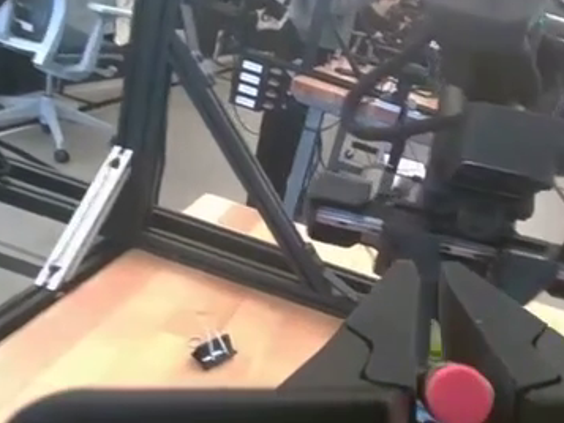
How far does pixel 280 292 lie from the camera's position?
0.569 m

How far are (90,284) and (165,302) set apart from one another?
7.2 centimetres

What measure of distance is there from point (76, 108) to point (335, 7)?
1.731 meters

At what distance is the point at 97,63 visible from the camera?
2645 millimetres

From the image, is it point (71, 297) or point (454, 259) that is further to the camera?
point (71, 297)

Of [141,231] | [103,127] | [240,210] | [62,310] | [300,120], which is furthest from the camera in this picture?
[103,127]

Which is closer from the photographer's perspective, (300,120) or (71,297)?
(71,297)

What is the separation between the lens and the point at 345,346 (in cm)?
7.0

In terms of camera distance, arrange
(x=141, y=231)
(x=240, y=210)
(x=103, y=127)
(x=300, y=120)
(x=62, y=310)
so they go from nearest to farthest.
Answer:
(x=62, y=310), (x=141, y=231), (x=240, y=210), (x=300, y=120), (x=103, y=127)

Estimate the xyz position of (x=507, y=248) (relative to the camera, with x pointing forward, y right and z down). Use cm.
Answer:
(27.2, 12.7, 2.1)

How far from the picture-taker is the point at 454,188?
0.268 metres

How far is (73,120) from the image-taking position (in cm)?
294.8

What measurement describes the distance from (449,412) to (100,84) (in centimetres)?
370.1

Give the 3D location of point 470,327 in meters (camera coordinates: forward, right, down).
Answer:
(0.073, 0.028, 0.017)

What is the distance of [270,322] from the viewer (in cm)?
52.6

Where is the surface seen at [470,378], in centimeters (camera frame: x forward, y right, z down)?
(6.2, 2.4, 2.1)

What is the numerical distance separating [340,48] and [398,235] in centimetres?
186.2

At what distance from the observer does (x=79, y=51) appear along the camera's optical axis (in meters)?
2.535

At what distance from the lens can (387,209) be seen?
0.929ft

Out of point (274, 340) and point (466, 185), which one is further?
point (274, 340)

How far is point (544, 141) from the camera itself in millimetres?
232

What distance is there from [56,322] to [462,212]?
0.361m

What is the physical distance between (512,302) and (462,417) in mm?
25
